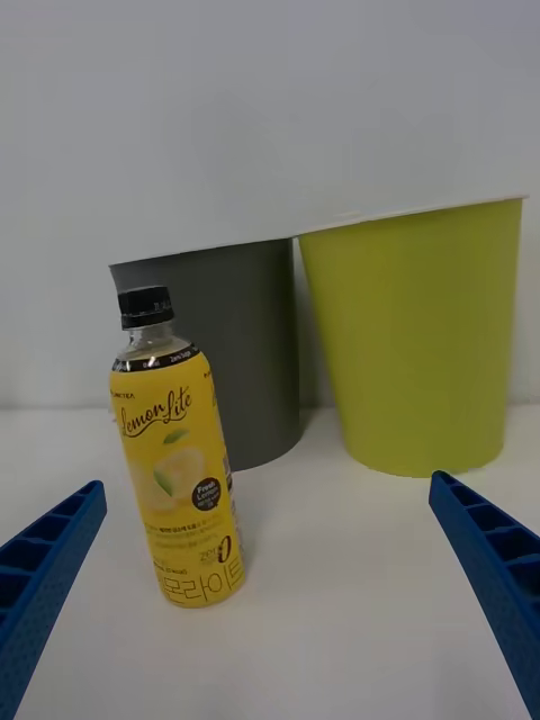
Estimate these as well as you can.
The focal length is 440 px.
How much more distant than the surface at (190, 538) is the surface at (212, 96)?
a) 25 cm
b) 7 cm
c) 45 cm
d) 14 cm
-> a
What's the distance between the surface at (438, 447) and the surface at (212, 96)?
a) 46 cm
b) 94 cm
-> a
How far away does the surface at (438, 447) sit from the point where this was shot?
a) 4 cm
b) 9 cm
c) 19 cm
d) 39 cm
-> d
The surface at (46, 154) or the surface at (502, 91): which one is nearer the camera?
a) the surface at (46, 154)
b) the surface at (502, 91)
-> b
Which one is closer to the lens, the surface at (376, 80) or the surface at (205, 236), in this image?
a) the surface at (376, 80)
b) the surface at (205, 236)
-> a
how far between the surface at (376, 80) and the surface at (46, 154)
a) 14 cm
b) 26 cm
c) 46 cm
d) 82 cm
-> c
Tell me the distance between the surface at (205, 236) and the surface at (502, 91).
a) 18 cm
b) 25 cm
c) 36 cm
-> c
